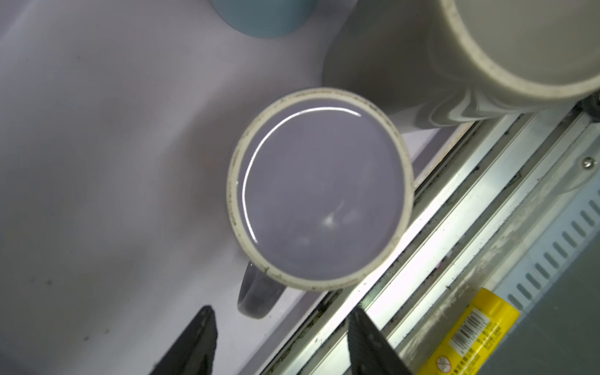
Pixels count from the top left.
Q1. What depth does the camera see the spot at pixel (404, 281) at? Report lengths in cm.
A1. approximately 20.5 centimeters

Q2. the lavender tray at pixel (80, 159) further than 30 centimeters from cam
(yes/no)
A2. no

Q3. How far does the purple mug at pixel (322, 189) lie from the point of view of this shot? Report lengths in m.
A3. approximately 0.098 meters

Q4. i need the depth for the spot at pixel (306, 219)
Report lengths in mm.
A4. approximately 99 millimeters

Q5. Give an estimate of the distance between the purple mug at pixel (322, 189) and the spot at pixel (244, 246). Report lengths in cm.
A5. approximately 3.6 centimeters

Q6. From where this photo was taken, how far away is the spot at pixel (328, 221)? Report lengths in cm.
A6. approximately 10.0 centimeters

